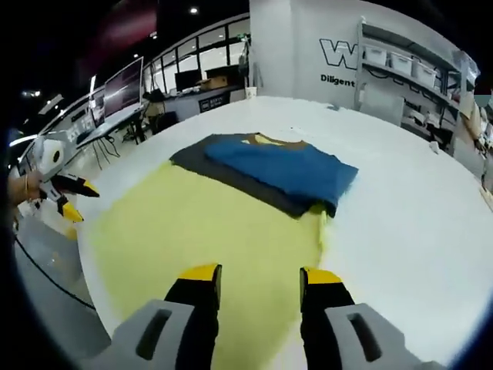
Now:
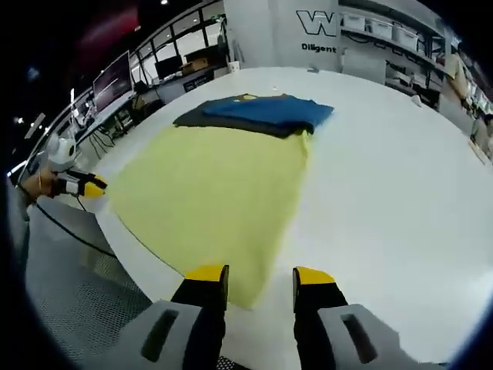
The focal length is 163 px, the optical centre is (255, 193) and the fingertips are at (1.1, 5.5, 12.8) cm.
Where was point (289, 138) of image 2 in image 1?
[303, 217]
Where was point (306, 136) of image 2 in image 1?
[324, 219]
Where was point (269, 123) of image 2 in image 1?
[280, 191]
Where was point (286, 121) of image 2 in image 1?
[301, 191]
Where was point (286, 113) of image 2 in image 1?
[302, 177]
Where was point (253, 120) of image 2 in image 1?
[261, 181]
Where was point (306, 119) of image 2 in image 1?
[327, 194]
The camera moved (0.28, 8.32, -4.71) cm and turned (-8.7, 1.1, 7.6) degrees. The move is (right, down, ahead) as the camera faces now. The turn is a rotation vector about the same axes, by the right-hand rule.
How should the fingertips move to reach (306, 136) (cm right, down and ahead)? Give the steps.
Match in image 1: (324, 219)
Lens distortion: too large to triangulate
Depth ≈ 23.8 cm
Right of the camera ≈ 8.0 cm
Down from the camera ≈ -8.9 cm
From the fingertips = (right, down, depth) - fingertips = (8.0, -8.9, 23.8) - (1.1, 5.5, 12.8) = (6.9, -14.4, 11.0) cm
Would closing now pinch that exact spot? no
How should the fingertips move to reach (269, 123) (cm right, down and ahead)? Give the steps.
Match in image 1: (280, 191)
Lens distortion: too large to triangulate
Depth ≈ 27.7 cm
Right of the camera ≈ 2.6 cm
Down from the camera ≈ -12.6 cm
From the fingertips = (right, down, depth) - fingertips = (2.6, -12.6, 27.7) - (1.1, 5.5, 12.8) = (1.5, -18.1, 14.9) cm
Would closing now pinch that exact spot? no
